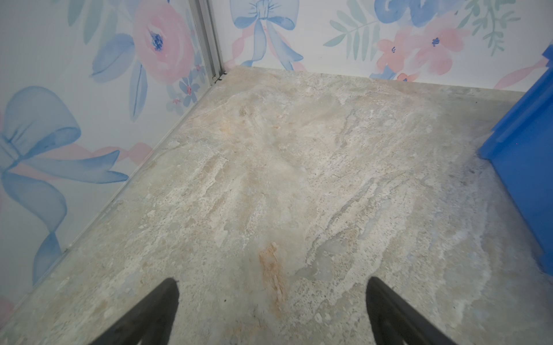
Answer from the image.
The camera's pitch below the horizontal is 49°.
